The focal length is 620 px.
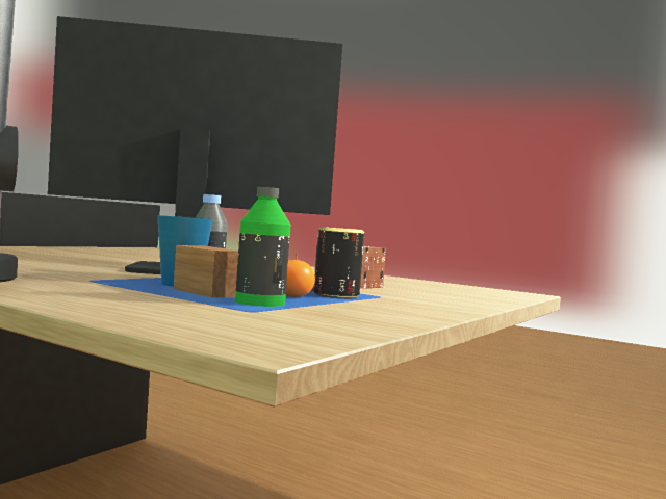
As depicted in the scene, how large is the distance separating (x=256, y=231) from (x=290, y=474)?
1214 mm

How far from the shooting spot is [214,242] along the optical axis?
102.9cm

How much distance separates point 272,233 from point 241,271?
6.7cm

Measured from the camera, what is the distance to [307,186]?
1232 mm

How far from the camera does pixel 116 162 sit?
1181 millimetres

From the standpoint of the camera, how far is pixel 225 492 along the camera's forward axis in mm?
1660

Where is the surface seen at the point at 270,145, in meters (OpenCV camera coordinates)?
(-0.124, -0.207, 1.218)

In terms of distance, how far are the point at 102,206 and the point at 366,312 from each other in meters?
1.19

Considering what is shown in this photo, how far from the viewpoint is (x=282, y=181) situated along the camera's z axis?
1.23 metres

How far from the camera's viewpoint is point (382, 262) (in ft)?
3.95

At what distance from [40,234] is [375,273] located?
965mm

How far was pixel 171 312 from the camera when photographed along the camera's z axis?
0.72 meters

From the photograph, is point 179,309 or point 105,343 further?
point 179,309

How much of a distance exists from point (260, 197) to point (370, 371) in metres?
0.33

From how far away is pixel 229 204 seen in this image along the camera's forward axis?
3.981 ft

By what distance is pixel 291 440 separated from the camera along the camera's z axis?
210.1 cm

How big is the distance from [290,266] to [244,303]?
12.4 cm

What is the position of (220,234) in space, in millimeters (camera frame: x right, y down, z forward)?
(-190, -25, 1034)

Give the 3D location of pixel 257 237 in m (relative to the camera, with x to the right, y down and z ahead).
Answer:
(-0.100, -0.016, 0.815)
